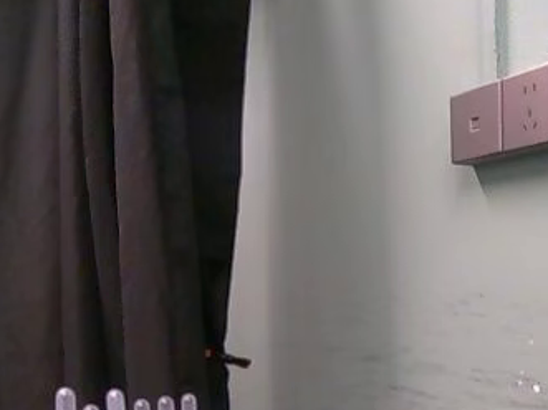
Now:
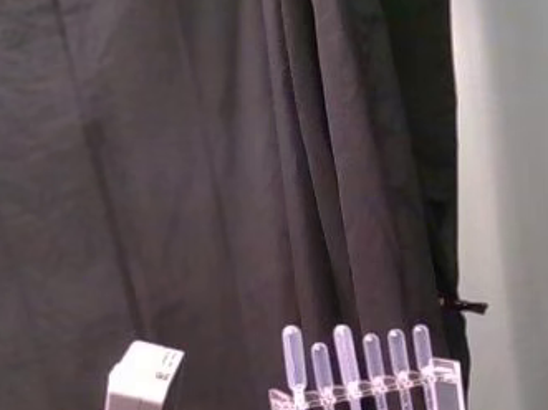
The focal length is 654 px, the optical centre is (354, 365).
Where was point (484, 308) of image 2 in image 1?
[247, 363]
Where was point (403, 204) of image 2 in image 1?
[181, 263]
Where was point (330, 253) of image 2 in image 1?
[102, 298]
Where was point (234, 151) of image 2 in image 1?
[7, 175]
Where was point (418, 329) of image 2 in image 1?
[186, 398]
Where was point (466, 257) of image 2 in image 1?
[235, 310]
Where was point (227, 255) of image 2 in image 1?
out of view
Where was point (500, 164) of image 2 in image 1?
[275, 234]
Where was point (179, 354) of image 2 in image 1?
out of view
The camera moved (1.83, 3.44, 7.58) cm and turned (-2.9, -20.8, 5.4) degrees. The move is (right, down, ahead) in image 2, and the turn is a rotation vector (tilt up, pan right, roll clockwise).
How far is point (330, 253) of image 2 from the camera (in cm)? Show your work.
In image 1: (102, 298)
Lens distortion: small
Without the rotation = (102, 298) rotated by (2.9, 20.8, -5.4) degrees = (344, 282)
Parallax in y = 282 − 253 = 29 px
Pixels from centre = 282 − 365 = -83 px
Depth = (focal length × move down − pixels from centre × move ahead) / parallax = (654 × 3.44 − (-83) × 7.58) / 29 = (2249.76 − (-629.14)) / 29 = 2878.9 / 29 = 99.3 cm
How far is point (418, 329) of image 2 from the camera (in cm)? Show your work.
In image 1: (186, 398)
Lens distortion: small
Without the rotation = (186, 398) rotated by (2.9, 20.8, -5.4) degrees = (429, 368)
Parallax in y = 368 − 329 = 39 px
Pixels from centre = 368 − 365 = 3 px
Depth = (focal length × move down − pixels from centre × move ahead) / parallax = (654 × 3.44 − 3 × 7.58) / 39 = (2249.76 − 22.74) / 39 = 2227.02 / 39 = 57.1 cm
